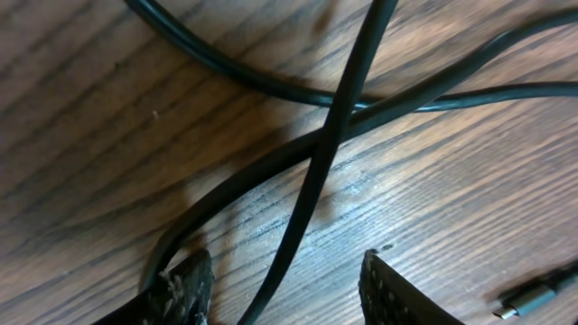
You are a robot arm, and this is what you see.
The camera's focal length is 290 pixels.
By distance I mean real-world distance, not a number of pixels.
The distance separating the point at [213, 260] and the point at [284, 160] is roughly 5.0 cm.
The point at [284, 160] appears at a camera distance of 8.1 cm.
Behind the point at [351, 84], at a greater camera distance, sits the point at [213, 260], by 3.4 cm.
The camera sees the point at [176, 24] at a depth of 7.2 cm.
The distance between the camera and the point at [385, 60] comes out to 8.8 cm.
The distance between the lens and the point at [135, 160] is 8.5 cm.
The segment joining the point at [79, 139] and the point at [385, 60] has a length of 9.0 cm.
